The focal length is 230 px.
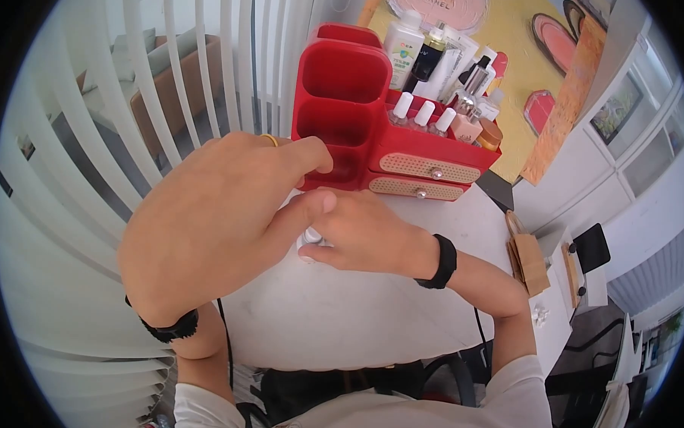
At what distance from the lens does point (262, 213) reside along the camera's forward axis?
100mm

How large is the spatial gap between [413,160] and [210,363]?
0.396m

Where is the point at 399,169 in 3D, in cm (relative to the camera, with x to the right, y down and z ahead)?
(9.2, -7.2, 36.0)

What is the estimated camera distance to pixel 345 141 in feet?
1.315

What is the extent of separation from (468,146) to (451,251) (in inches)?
7.13

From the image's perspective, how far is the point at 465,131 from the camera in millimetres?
304

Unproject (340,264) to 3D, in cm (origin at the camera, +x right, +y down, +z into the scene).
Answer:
(-0.2, 5.4, 24.6)

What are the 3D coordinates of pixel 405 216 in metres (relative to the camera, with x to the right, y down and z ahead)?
(0.120, 0.004, 0.434)

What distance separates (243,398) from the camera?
27.32 inches

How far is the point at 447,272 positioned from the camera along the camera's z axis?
0.759 ft

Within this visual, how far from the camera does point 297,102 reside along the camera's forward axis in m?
0.296

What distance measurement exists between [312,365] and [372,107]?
393 millimetres

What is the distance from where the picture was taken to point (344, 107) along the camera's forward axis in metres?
0.307

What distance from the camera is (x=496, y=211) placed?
505 millimetres

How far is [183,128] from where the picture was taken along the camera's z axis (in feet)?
1.411

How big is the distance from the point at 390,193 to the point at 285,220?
1.041ft

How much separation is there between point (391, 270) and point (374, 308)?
0.149 metres
